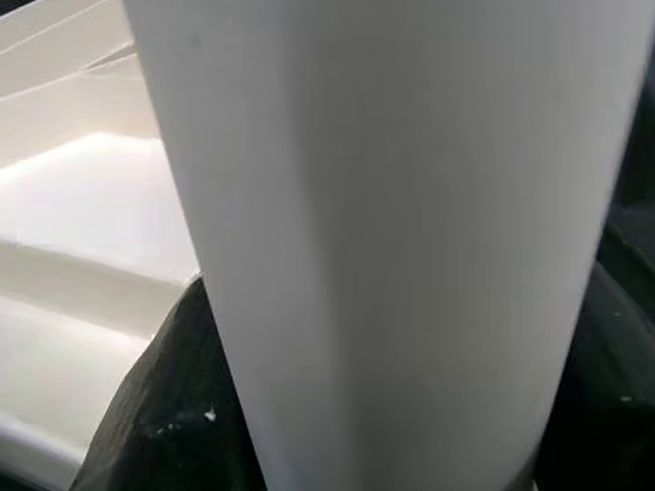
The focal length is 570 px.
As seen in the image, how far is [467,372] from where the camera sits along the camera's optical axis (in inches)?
2.12

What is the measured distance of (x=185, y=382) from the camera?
0.196 ft

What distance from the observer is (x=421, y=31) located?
50 mm

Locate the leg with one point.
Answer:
(403,206)

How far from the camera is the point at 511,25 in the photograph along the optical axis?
0.163 feet

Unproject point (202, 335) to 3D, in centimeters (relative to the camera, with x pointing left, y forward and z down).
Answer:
(1.4, 6.4, 1.0)

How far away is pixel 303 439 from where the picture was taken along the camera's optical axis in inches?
2.35

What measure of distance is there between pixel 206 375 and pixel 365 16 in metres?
0.039

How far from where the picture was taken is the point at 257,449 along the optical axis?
6.3 centimetres

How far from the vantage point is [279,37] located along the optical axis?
51 millimetres

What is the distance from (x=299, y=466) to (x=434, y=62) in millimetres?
44

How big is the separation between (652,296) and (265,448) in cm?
18.0

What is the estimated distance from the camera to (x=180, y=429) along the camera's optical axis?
5.7cm

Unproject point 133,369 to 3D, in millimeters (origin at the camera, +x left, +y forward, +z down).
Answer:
(22, 67, 14)
